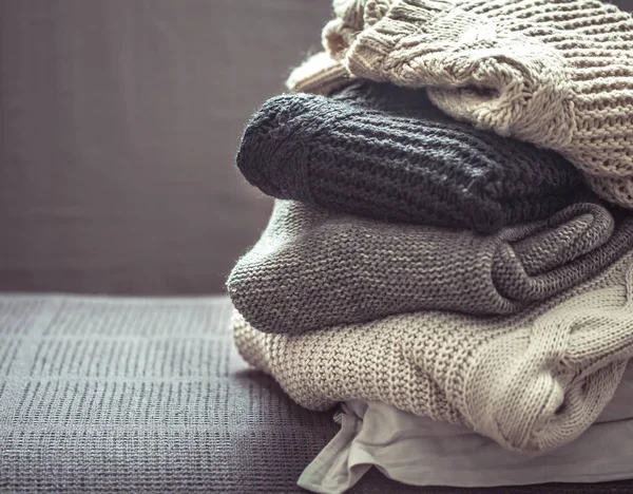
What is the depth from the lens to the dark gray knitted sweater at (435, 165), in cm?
60.1
